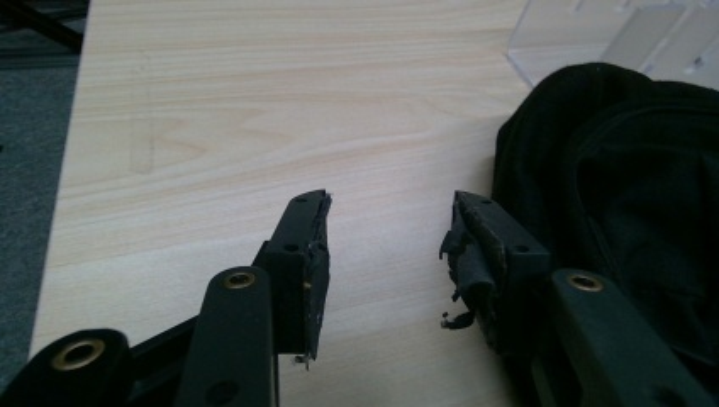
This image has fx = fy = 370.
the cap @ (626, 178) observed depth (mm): 130
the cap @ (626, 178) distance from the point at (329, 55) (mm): 174
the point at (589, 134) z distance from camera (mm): 141
